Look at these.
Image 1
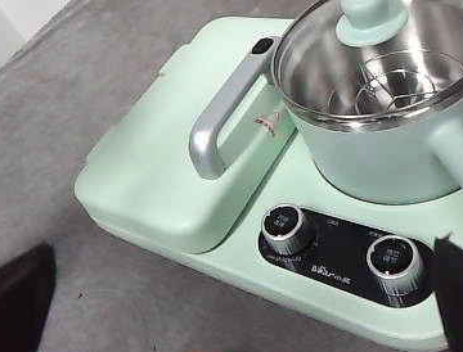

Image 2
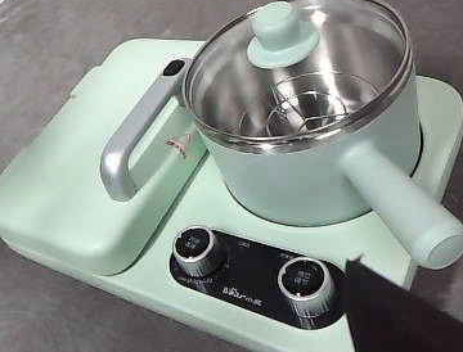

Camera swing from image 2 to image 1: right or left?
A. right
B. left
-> B. left
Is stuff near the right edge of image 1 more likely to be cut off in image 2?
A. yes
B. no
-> B. no
